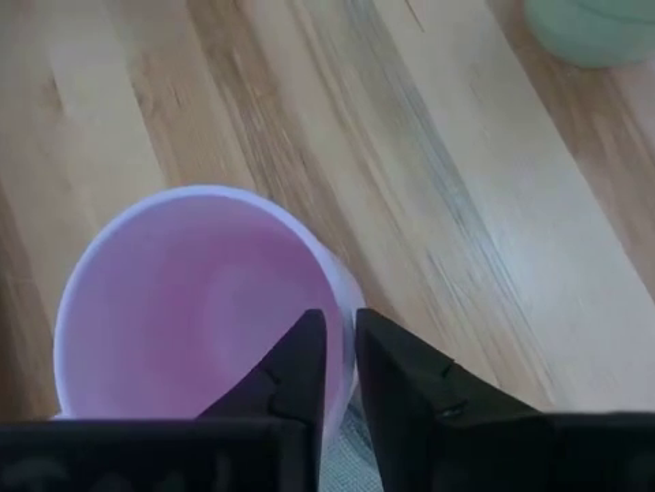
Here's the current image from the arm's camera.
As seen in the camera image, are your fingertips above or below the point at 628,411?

above

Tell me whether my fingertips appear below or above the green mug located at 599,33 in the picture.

below

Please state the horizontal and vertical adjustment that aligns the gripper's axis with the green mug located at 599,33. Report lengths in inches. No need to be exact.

right 4 inches, up 3 inches

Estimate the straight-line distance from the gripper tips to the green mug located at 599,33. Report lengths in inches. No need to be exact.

about 6 inches

